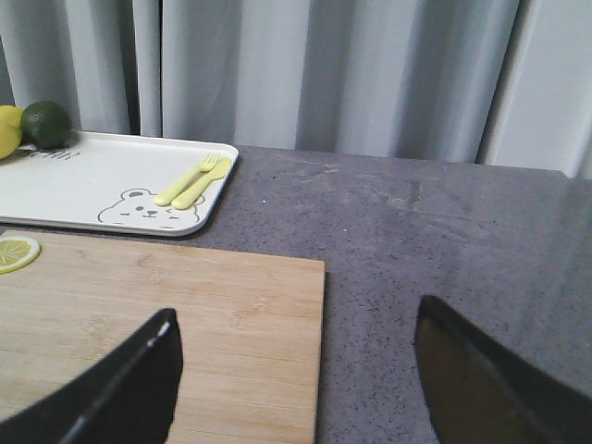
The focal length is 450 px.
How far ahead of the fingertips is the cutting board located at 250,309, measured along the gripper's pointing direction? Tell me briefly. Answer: Looks like 9.1 inches.
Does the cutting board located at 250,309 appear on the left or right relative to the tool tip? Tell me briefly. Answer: I'm going with left.
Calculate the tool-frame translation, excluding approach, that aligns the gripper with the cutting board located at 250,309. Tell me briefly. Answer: Move the gripper 1.6 inches left and 5.5 inches down.
